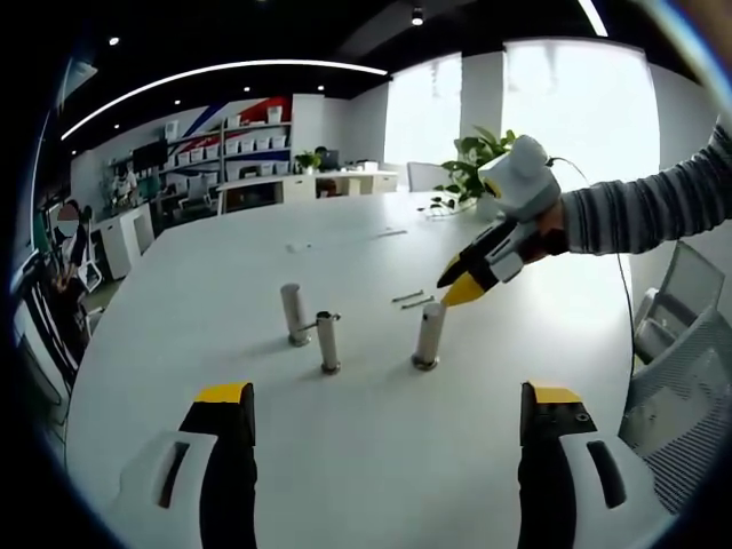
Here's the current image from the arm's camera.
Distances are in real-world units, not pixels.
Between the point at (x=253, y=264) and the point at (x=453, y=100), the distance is 11.4 ft.
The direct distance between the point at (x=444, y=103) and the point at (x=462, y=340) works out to 12.0 ft.
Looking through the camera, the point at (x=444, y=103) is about 8.9 ft away.
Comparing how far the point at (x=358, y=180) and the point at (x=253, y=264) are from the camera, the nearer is the point at (x=253, y=264).
